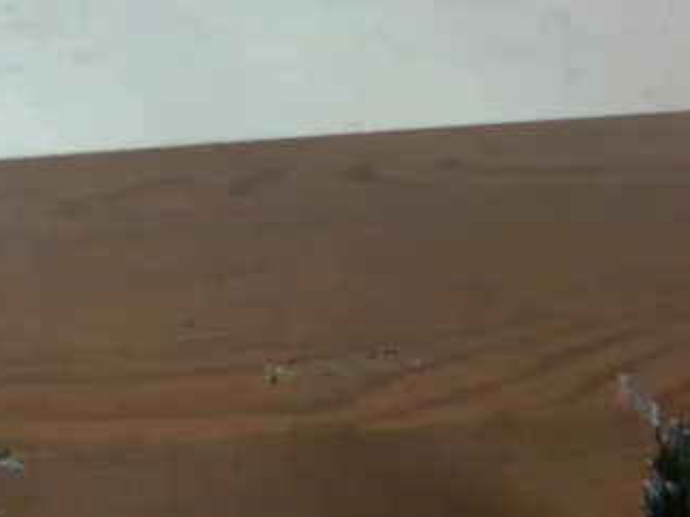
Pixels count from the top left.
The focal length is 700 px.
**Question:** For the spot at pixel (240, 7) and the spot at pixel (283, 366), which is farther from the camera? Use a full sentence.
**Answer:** Of the spot at pixel (240, 7) and the spot at pixel (283, 366), the one sitting further away is the spot at pixel (240, 7).

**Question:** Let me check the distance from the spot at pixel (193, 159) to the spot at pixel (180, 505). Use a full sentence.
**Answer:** Measured in 3D, the distance from the spot at pixel (193, 159) to the spot at pixel (180, 505) is 14.0 inches.

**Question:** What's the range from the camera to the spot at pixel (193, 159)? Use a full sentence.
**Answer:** From the viewpoint of this photo, the spot at pixel (193, 159) is 23.0 inches away.

